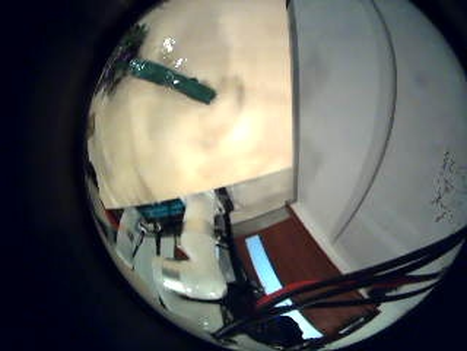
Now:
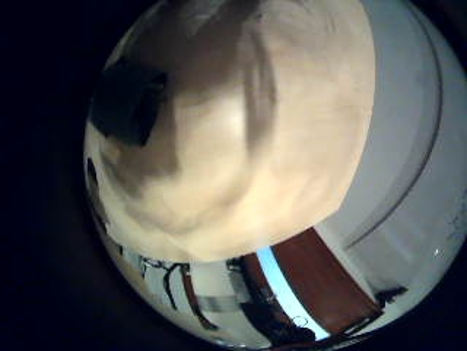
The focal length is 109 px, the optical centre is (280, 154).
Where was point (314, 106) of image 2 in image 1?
[254, 99]
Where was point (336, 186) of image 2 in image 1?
[278, 140]
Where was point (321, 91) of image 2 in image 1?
[256, 95]
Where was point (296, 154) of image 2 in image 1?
[249, 115]
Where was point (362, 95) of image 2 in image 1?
[280, 94]
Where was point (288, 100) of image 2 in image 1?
[245, 98]
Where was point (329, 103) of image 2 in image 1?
[260, 98]
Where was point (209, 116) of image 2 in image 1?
[224, 101]
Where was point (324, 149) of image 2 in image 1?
[262, 116]
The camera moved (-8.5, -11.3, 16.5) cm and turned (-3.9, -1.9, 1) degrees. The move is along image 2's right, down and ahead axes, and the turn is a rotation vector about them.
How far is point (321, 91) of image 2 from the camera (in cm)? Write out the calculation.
In image 1: (256, 95)
Lens distortion: too large to triangulate
Depth ≈ 7.3 cm
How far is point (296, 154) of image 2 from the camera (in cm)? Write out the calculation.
In image 1: (249, 115)
Lens distortion: small
Without the rotation = (249, 115) rotated by (3.9, 1.9, -1) degrees = (251, 107)
Disparity in y = 107 - 154 = -47 px
Pixels from centre = 107 - 154 = -47 px
Depth = (focal length * move down - pixels from centre * move ahead) / disparity = (109 * (-11.3) - (-47) * 16.5) / (-47) = (-1231.7 - (-775.5)) / (-47) = -456.2 / (-47) = 9.7 cm
